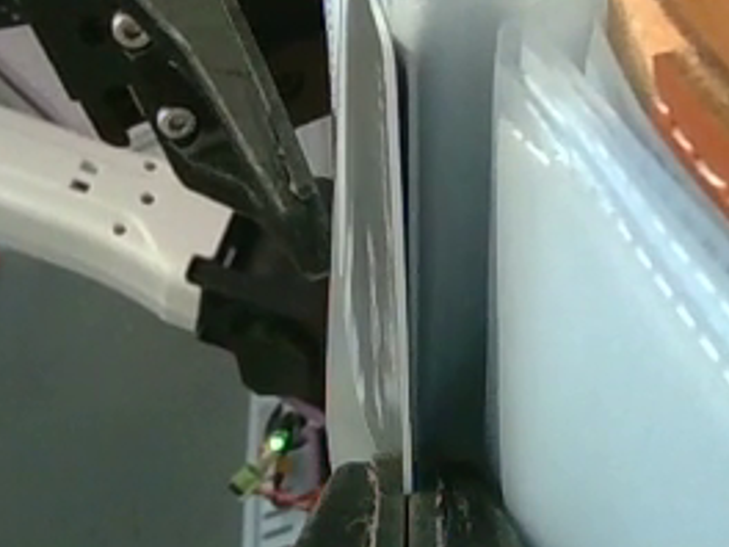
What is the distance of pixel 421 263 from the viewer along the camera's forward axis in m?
0.098

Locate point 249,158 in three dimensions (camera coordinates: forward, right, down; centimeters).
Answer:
(14.8, -1.6, -1.6)

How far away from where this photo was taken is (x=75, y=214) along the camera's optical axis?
18.59 inches

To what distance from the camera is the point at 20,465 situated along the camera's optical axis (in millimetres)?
715

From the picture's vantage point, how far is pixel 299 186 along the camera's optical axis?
0.477 ft

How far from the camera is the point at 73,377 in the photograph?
0.739 m

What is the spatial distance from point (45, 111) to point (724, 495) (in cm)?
79.2

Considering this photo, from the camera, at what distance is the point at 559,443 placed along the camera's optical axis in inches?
3.43

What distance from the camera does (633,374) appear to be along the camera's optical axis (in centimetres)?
7.6

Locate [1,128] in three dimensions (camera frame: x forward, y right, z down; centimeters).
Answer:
(48.0, -16.0, -6.5)

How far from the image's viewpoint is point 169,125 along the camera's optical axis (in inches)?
7.99

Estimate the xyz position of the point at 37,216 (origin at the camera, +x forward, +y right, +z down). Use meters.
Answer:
(0.472, -0.140, -0.025)

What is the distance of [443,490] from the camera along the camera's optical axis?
90 millimetres
